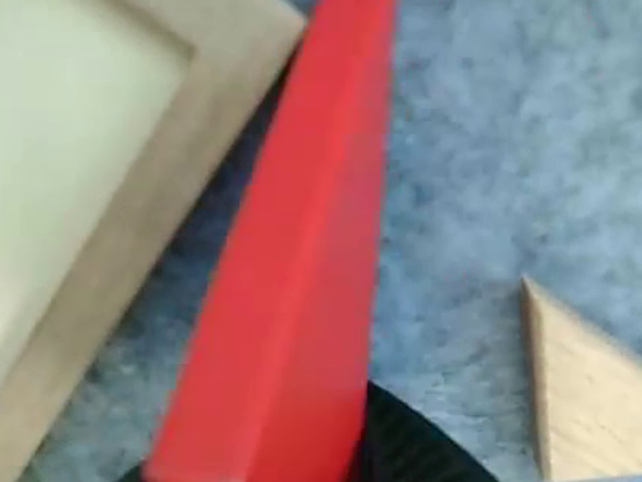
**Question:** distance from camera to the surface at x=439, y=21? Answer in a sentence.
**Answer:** The surface at x=439, y=21 appears at a camera distance of 0.09 m.

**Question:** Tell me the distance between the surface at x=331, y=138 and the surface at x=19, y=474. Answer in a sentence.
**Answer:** The direct distance between the surface at x=331, y=138 and the surface at x=19, y=474 works out to 0.08 m.

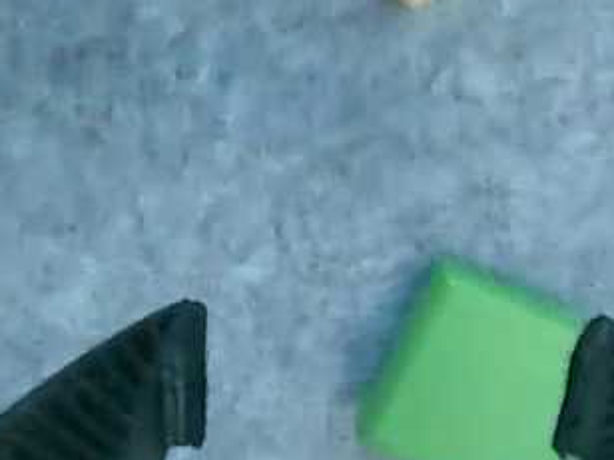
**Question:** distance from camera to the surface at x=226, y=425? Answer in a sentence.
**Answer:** The surface at x=226, y=425 appears at a camera distance of 0.17 m.

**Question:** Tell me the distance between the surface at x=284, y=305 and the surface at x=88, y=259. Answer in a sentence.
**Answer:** The direct distance between the surface at x=284, y=305 and the surface at x=88, y=259 works out to 0.04 m.

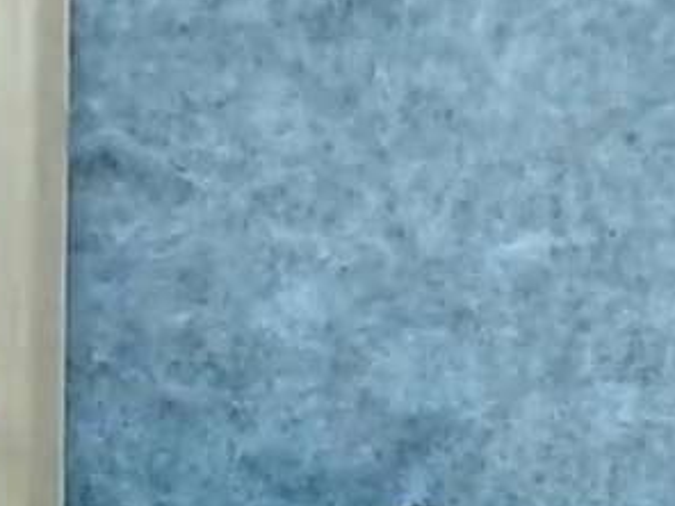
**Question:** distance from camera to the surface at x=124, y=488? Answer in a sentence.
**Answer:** The surface at x=124, y=488 appears at a camera distance of 0.15 m.

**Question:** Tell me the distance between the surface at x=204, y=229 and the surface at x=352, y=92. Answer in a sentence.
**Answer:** The direct distance between the surface at x=204, y=229 and the surface at x=352, y=92 works out to 0.03 m.

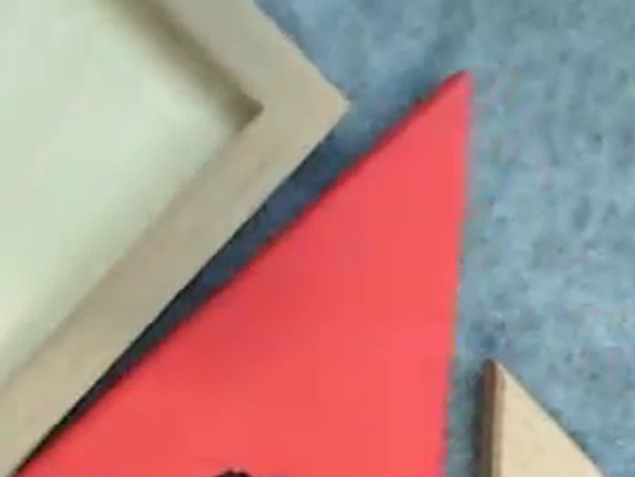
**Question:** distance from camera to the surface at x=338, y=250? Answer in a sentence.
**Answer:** The surface at x=338, y=250 appears at a camera distance of 0.16 m.

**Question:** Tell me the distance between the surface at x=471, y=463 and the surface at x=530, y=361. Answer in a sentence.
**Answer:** The direct distance between the surface at x=471, y=463 and the surface at x=530, y=361 works out to 0.02 m.

